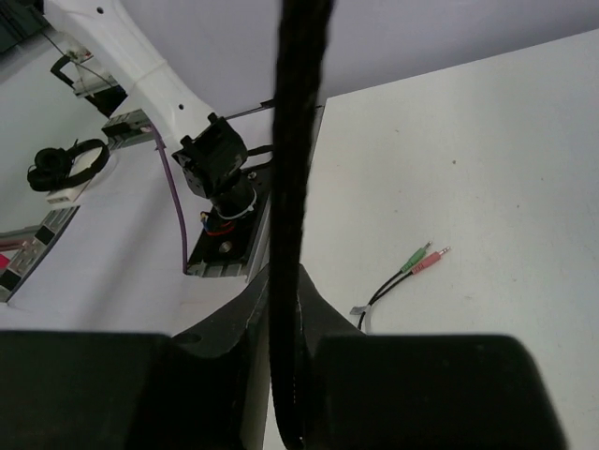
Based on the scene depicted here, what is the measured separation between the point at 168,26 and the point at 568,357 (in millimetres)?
771

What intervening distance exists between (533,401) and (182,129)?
45.2cm

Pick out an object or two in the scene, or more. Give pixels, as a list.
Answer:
- cord (291, 187)

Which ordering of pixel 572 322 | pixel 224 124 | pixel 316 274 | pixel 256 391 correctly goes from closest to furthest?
pixel 256 391
pixel 572 322
pixel 316 274
pixel 224 124

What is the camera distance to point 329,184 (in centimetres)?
53.5

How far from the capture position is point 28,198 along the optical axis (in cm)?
134.0

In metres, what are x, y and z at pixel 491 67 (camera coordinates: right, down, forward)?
(0.305, -0.258, 0.577)

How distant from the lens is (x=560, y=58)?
20.85 inches

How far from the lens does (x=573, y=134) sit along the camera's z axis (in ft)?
1.41

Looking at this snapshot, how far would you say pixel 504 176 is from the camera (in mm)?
426

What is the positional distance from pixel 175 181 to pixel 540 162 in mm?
597

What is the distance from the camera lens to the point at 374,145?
0.56m

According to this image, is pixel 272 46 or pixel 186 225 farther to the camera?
pixel 272 46

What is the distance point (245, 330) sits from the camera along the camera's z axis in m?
0.08

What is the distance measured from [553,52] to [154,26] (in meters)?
0.68

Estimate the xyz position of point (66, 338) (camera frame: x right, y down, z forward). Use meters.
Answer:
(-0.022, 0.010, 0.034)

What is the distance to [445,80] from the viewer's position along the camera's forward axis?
0.60m

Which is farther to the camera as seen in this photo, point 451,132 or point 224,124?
point 451,132
